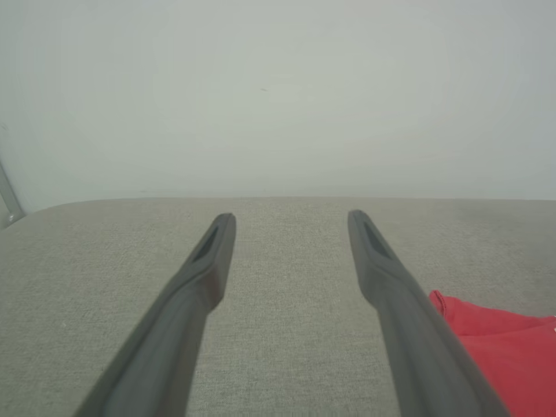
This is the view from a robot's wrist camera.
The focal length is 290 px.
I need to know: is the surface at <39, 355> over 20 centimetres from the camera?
yes
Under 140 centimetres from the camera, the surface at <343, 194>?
yes
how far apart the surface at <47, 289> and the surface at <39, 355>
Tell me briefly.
Around 8.5 centimetres.
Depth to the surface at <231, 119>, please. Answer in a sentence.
It's 59.7 centimetres away.
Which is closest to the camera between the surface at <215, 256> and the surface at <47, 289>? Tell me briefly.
Closer: the surface at <215, 256>
